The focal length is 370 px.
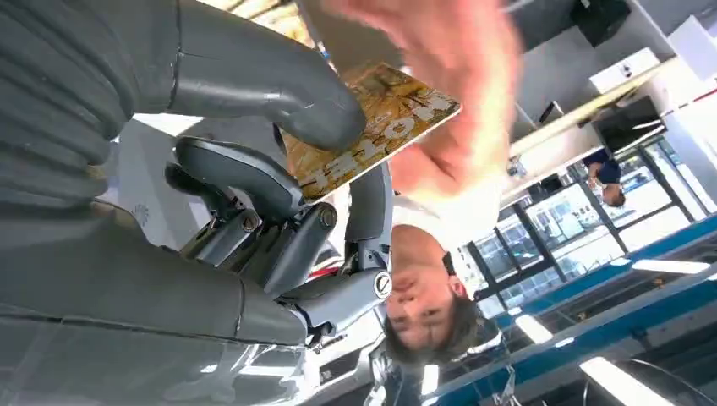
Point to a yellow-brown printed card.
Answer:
(373,127)

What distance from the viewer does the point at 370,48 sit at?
30.8 cm

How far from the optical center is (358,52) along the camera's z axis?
12.22 inches
